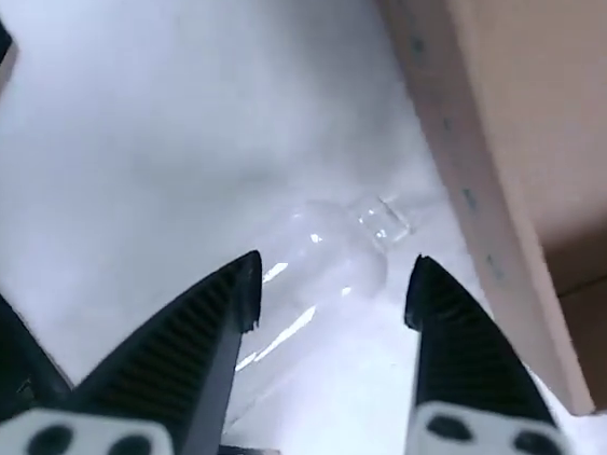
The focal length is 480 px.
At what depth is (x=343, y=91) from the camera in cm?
15.3

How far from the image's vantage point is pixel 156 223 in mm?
162

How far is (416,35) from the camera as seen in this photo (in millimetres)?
122

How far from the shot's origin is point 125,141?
15.3 cm

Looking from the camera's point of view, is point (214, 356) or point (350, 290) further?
point (350, 290)

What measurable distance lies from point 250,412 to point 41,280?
0.089m

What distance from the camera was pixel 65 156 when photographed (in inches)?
6.04

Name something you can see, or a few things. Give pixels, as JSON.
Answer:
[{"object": "clear bottle", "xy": [319, 270]}]

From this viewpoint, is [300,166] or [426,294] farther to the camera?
[300,166]

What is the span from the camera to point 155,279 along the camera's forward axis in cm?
16.8

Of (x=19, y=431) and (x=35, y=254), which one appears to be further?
(x=35, y=254)

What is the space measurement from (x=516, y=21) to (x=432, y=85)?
0.150ft

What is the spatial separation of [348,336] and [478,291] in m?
0.050

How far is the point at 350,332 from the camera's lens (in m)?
0.181

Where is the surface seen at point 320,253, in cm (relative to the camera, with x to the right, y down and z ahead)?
(0.6, 0.9, 17.0)

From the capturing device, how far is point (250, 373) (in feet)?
0.597

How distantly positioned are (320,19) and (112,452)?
0.125m

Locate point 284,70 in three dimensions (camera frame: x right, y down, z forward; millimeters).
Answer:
(-6, -49, 150)
